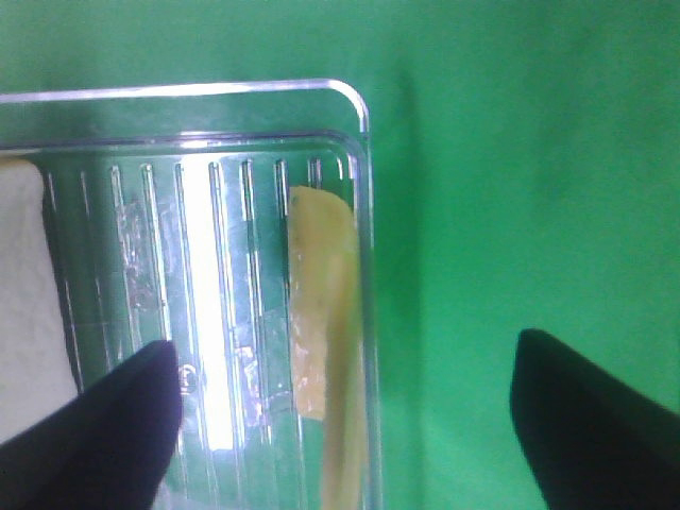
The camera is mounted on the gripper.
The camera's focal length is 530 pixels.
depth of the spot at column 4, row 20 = 17.1 centimetres.
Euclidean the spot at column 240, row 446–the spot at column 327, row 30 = 14.9 centimetres.
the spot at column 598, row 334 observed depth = 18.5 centimetres.
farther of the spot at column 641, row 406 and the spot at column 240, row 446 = The spot at column 240, row 446.
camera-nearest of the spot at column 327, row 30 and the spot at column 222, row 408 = The spot at column 327, row 30.
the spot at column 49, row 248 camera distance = 18.2 centimetres.
